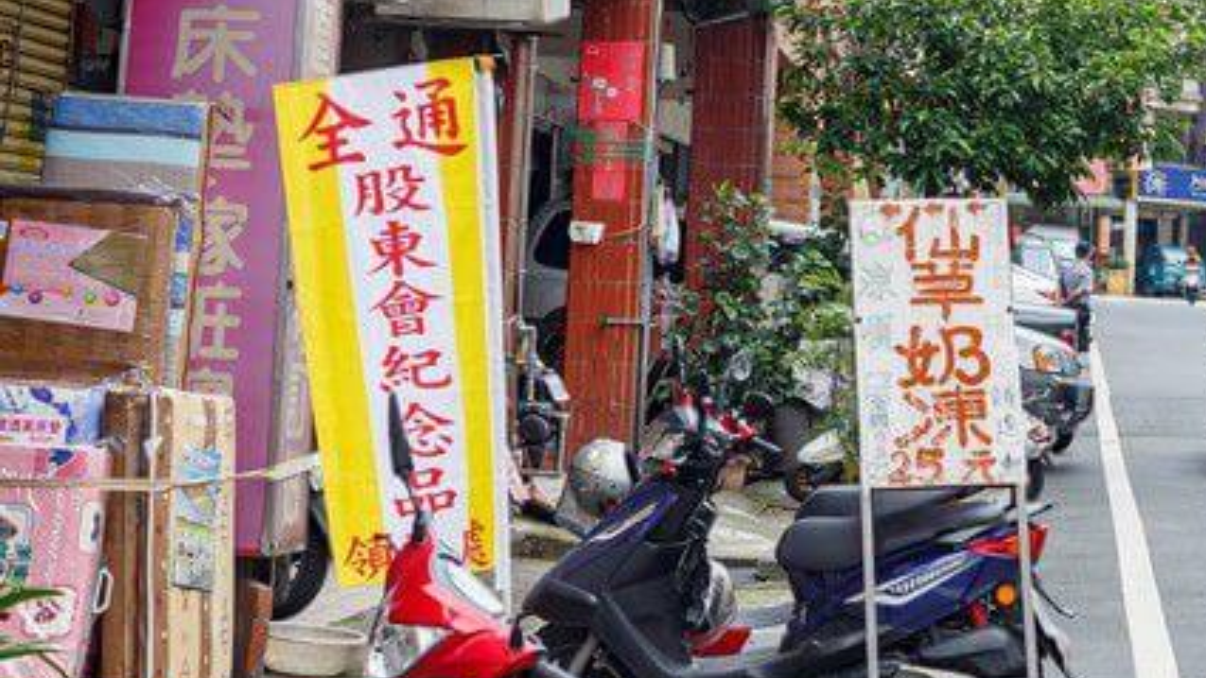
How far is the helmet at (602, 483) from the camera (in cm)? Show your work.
Edges: (599, 438), (599, 518)
True size ≈ 31.4 cm
Apparent size = 518 - 438 = 80 px
Focal length ≈ 2620 px
Distance = focal length × true size / apparent size = 2620 × 31.4 / 80 = 1028.3 cm
